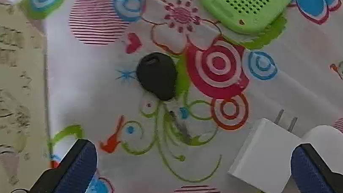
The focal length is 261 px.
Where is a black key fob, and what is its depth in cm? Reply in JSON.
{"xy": [158, 76], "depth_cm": 20.2}
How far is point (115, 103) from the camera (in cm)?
19.7
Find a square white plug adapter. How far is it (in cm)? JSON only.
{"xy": [264, 163], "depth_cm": 16.5}
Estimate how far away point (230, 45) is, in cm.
21.4
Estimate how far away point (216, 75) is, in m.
0.206
